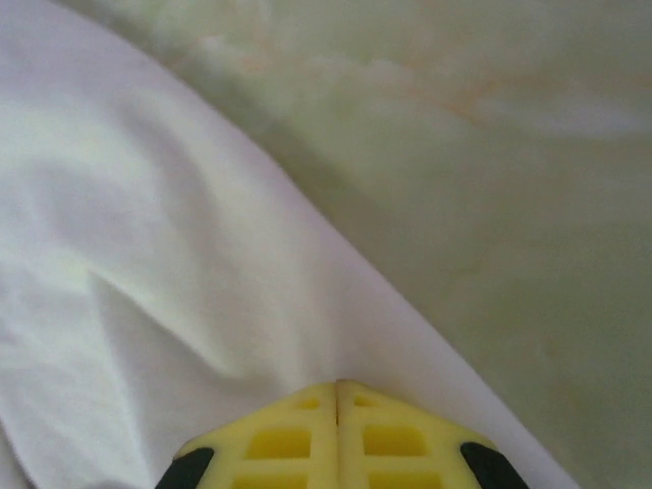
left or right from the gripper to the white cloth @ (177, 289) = left
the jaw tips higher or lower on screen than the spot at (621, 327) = lower
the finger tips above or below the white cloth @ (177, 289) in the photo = below
